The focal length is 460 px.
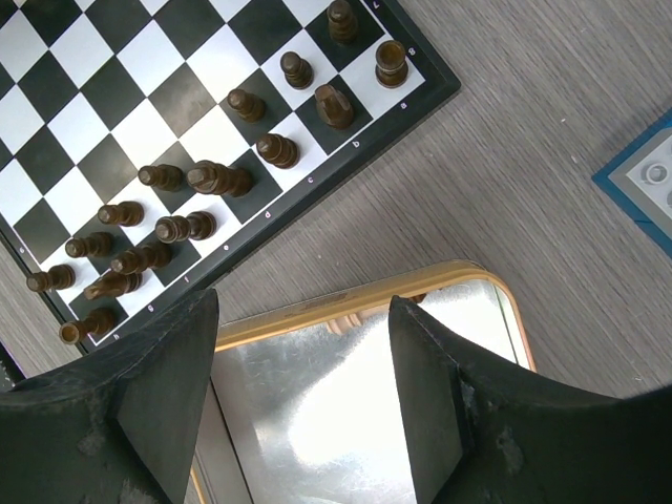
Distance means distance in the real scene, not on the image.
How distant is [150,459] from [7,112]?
286mm

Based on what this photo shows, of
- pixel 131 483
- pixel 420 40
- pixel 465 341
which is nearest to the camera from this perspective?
pixel 131 483

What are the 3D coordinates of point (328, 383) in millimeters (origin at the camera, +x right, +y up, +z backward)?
(-5, -81, -279)

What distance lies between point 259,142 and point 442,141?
0.348ft

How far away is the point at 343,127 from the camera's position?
245mm

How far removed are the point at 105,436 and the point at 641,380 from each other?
0.926 feet

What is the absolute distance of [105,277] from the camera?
245 millimetres

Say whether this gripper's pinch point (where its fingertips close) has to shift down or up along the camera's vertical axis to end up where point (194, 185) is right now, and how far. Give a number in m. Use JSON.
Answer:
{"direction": "up", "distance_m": 0.048}

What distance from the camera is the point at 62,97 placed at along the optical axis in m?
0.268

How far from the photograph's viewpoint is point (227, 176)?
22.7cm

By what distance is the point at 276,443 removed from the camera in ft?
0.941

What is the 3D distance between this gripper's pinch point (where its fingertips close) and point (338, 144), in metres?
0.127

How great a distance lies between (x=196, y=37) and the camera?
25.4cm

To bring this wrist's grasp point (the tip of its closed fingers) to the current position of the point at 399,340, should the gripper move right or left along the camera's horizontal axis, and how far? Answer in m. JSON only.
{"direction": "right", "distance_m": 0.030}

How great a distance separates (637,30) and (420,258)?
16.1 centimetres

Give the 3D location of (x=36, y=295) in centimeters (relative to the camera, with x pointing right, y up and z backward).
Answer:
(-20.9, -3.0, -30.3)

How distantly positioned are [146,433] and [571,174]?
246 mm

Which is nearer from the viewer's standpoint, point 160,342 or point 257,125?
point 160,342

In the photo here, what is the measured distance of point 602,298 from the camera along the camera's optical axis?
25.7cm

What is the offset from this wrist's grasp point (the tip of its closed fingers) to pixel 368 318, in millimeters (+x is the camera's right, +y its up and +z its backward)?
(30, -22, -120)

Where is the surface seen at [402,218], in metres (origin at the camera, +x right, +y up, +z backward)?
(0.038, 0.019, -0.266)

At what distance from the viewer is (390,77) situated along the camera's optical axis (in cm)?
23.3

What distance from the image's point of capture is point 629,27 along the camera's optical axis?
0.242 meters

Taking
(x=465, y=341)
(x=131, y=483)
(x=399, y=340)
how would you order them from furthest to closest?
(x=399, y=340), (x=465, y=341), (x=131, y=483)

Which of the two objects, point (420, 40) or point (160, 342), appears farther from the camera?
point (420, 40)

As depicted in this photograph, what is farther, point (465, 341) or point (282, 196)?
point (282, 196)
